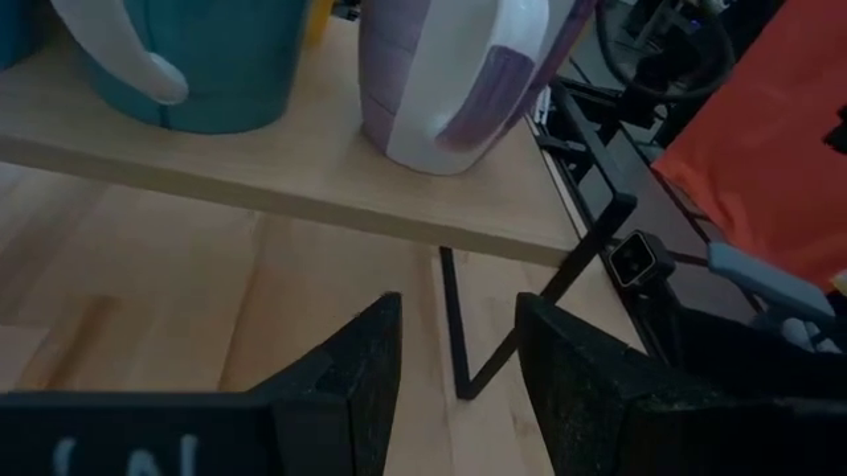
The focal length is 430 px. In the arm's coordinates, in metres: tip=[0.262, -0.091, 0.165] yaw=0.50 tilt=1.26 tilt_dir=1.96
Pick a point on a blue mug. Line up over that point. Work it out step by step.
Blue mug: pixel (192, 58)
Where the gripper would land: below the image
Error right in the image ≈ -0.096 m
Error up in the image ≈ 0.074 m
Image right, in the arm's axes = (cos(yaw), sin(yaw)) = (cos(0.50), sin(0.50)) = (0.878, 0.479)
Image up, in the arm's axes = (-sin(yaw), cos(yaw)) = (-0.479, 0.878)
Move = error right × image right + error up × image up = -0.096 × (0.878, 0.479) + 0.074 × (-0.479, 0.878) = (-0.120, 0.019) m
Target = tip + move = (0.262, -0.091) + (-0.120, 0.019) = (0.142, -0.072) m
Distance to move = √((-0.120)² + 0.019²) = 0.121 m
Lined up before the move (within 0.02 m)? 0.121 ≥ 0.02, so no
